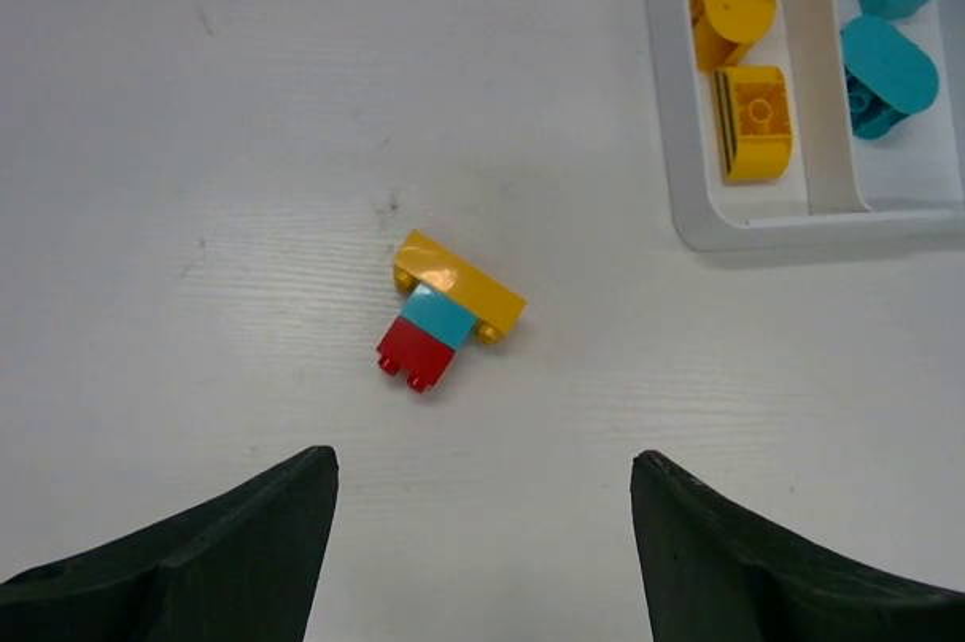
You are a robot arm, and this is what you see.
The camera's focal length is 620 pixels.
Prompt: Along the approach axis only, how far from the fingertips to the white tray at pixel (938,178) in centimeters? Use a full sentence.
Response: To be level with the white tray at pixel (938,178), the gripper must still advance 24.6 centimeters.

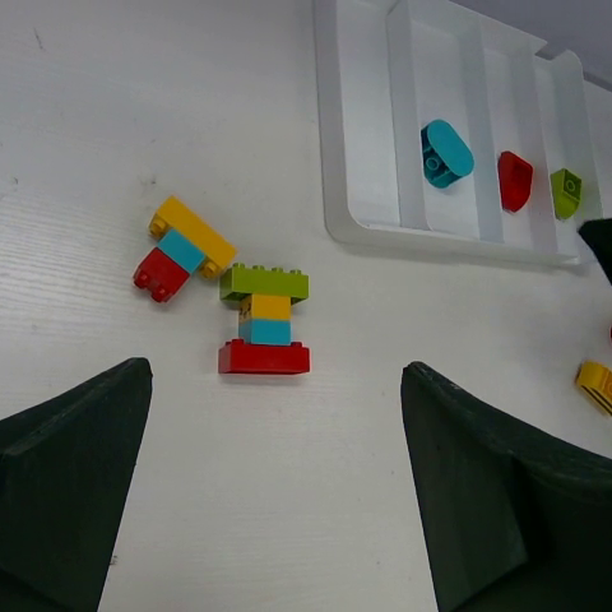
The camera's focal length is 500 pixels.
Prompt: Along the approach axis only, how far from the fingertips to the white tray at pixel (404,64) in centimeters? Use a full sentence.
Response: To be level with the white tray at pixel (404,64), the gripper must still advance 42.4 centimeters.

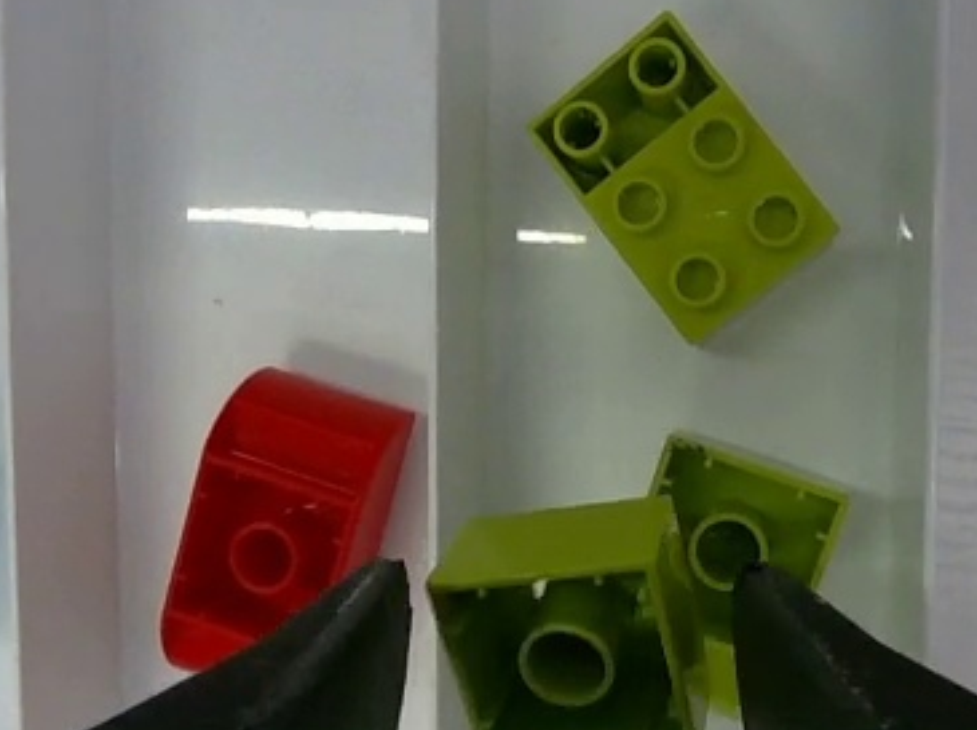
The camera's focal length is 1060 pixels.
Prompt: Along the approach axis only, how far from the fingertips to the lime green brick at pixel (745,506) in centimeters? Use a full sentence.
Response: To be level with the lime green brick at pixel (745,506), the gripper must still advance 2.4 centimeters.

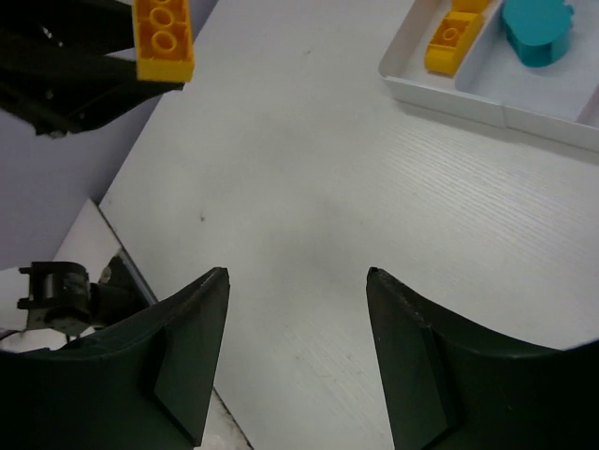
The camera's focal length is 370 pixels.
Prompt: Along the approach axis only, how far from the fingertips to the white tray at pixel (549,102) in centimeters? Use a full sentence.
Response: To be level with the white tray at pixel (549,102), the gripper must still advance 20.1 centimeters.

